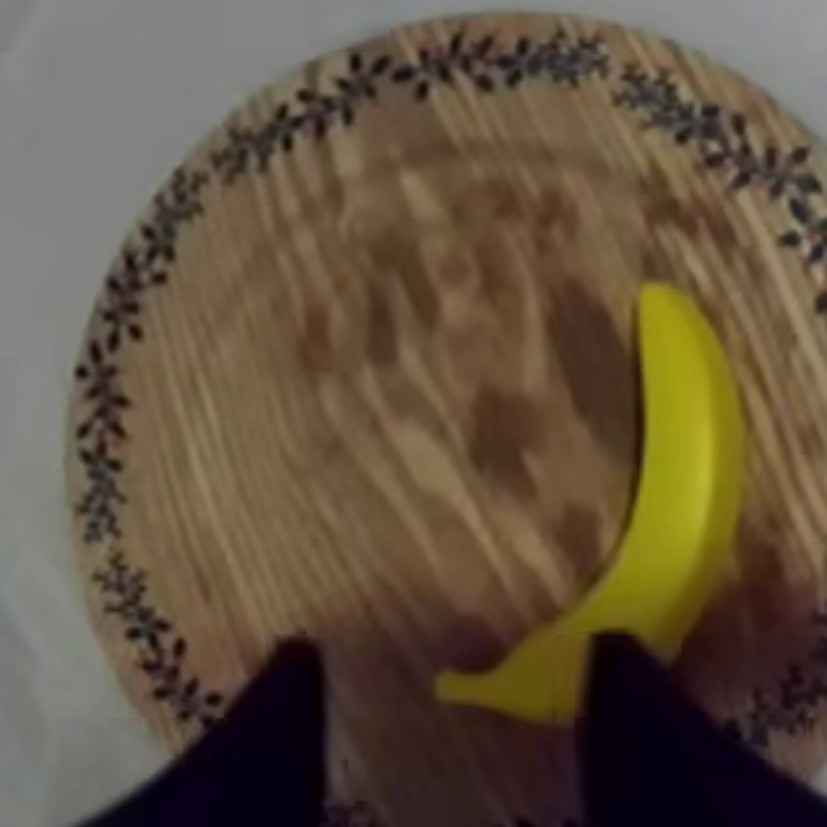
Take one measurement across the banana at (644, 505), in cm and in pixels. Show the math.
True size ≈ 14.0 cm
Opposite edges: (533, 719), (723, 355)
Size in pixels = √((723 - 533)² + (719 - 355)²) = 411 px
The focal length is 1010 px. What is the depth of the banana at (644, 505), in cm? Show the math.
Distance from the camera = focal length · true size / size in pixels = 1010 · 14.0 / 411 = 34.4 cm
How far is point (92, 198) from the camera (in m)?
0.427
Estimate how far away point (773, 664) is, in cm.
31.4
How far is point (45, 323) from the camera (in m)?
0.427
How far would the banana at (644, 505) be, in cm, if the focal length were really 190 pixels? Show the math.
Distance from the camera = focal length · true size / size in pixels = 190 · 14.0 / 411 = 6.5 cm
